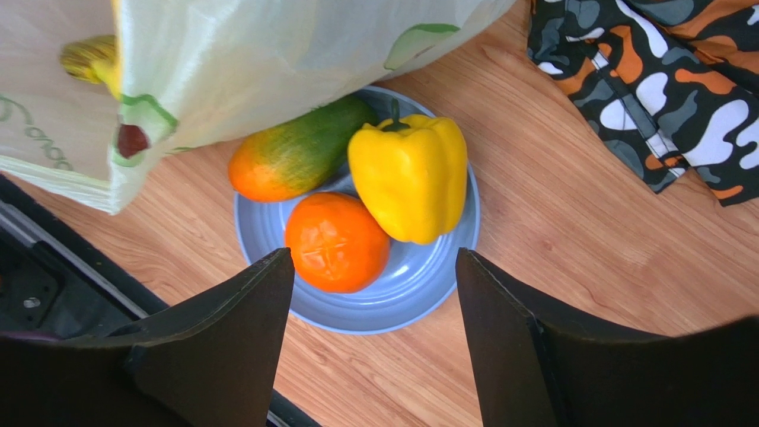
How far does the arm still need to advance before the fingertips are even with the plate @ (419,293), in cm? about 6.9 centimeters
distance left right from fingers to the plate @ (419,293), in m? right 0.038 meters
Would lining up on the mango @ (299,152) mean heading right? nope
